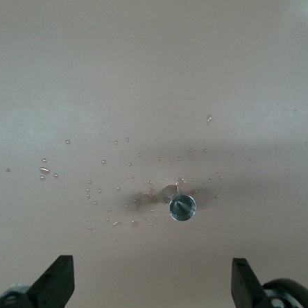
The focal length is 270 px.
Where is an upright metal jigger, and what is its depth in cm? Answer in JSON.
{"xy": [182, 206], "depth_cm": 47.3}
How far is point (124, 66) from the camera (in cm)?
53.2
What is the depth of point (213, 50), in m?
0.553
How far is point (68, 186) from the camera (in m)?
0.546
